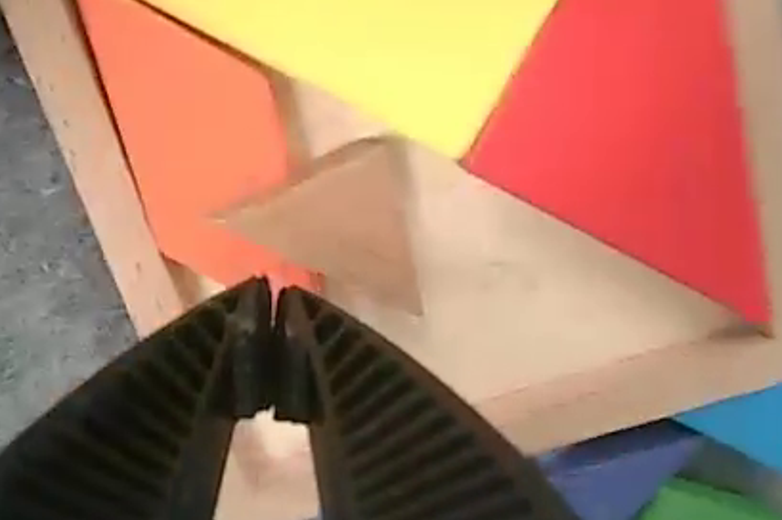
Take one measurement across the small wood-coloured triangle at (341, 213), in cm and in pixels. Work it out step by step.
Real size ≈ 2.5 cm
Opposite edges: (316, 271), (375, 138)
Size in the image = √((375 − 316)² + (271 − 138)²) = 145 px
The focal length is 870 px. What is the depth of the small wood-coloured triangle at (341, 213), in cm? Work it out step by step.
Depth = focal length × real size / size in the image = 870 × 2.5 / 145 = 15.0 cm
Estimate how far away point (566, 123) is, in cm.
14.5
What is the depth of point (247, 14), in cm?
13.7
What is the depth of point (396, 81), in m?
0.141
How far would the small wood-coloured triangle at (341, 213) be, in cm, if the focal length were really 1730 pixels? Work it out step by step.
Depth = focal length × real size / size in the image = 1730 × 2.5 / 145 = 29.8 cm
